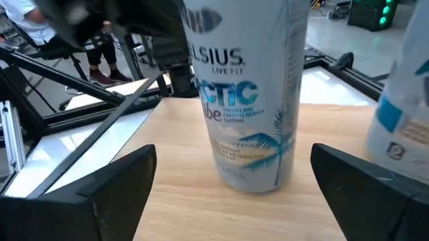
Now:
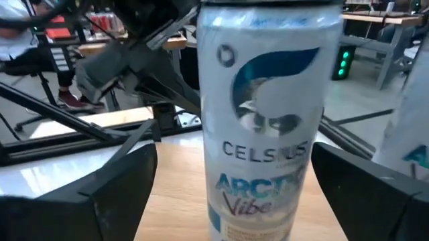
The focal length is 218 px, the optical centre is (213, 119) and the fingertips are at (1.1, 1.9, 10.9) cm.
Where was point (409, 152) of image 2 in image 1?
[420, 66]
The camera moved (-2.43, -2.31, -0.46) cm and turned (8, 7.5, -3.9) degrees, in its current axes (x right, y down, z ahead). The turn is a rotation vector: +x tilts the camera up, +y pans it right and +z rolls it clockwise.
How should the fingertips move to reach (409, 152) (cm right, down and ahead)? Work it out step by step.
Same point in image 1: (420, 66)
Lens distortion: small
With the camera's turn undone = (420, 66) rotated by (-8, -7.5, 3.9) degrees = (370, 113)
Shift in x = 370 - 409 = -39 px
Pixels from centre = 370 - 213 = 157 px
Depth = (focal length · move right - pixels from centre · move ahead) / shift = (218 · (-2.43) - 157 · (-0.46)) / (-39) = (-529.74 - (-72.22)) / (-39) = -457.52 / (-39) = 11.7 cm
Right of the camera = (x - centre x) · depth / focal length = (409 - 213) · 11.7 / 218 = 10.5 cm
Down from the camera = (y - centre y) · depth / focal length = (152 - 119) · 11.7 / 218 = 1.8 cm
From the fingertips = (right, down, depth) - fingertips = (10.5, 1.8, 11.7) - (1.1, 1.9, 10.9) = (9.4, -0.1, 0.8) cm
Would the fingertips close on that exact spot? no
